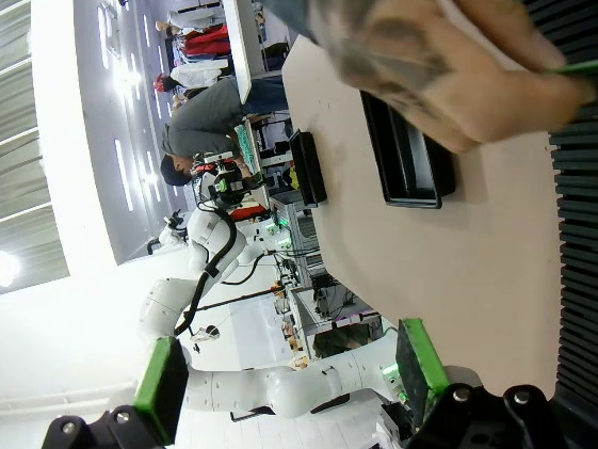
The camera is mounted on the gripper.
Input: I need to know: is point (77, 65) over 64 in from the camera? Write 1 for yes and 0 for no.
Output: 1
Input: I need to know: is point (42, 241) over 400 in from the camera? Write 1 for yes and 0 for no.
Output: 0
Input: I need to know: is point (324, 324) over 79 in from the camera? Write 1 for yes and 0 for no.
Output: 1
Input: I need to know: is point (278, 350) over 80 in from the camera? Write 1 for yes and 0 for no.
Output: 1
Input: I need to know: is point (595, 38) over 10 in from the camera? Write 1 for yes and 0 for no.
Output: 0
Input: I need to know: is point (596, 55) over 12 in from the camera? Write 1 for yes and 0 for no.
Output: 0
